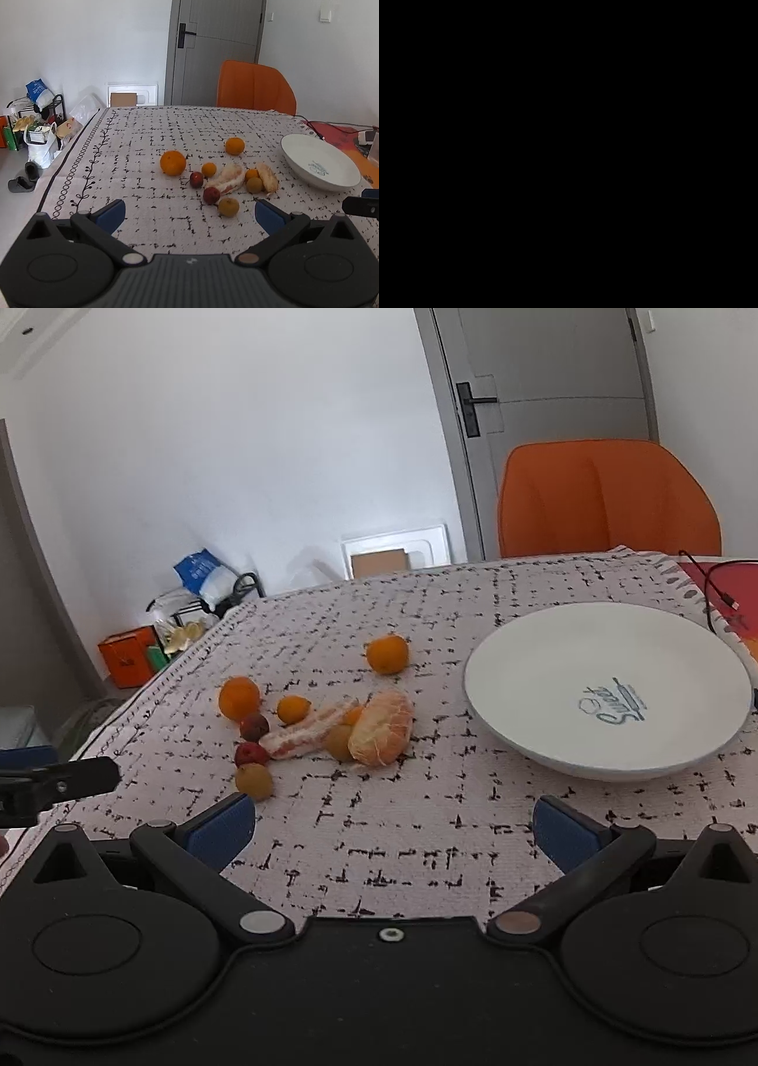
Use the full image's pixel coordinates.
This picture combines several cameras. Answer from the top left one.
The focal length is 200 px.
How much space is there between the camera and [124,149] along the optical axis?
0.36 m

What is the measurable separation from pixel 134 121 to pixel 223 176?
0.955ft

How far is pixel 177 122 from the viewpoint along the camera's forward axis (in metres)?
0.50

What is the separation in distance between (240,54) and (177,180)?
5.737 feet

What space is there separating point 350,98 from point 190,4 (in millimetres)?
1430

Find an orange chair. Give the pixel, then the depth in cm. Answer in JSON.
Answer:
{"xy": [255, 89], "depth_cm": 91.8}

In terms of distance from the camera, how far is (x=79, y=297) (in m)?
0.04

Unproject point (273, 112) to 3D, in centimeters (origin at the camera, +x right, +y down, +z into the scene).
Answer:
(31.2, -15.4, 67.4)

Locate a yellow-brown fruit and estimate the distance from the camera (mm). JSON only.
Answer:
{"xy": [228, 207], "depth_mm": 247}

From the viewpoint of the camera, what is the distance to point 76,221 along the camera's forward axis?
0.259ft

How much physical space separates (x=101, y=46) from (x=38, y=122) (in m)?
0.87

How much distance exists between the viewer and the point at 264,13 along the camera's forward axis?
4.725 feet

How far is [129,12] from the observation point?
1.30 m

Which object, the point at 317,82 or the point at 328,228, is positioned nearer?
the point at 328,228

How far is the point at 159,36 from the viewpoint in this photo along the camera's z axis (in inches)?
58.06

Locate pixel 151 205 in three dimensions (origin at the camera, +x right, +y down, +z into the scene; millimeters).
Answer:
(-51, 70, 258)

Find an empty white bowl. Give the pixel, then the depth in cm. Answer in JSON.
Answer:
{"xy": [320, 163], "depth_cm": 38.9}

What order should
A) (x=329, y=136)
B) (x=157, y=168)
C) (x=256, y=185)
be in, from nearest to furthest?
(x=256, y=185), (x=157, y=168), (x=329, y=136)

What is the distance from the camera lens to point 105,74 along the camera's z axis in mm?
1558

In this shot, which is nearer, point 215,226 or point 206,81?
point 215,226
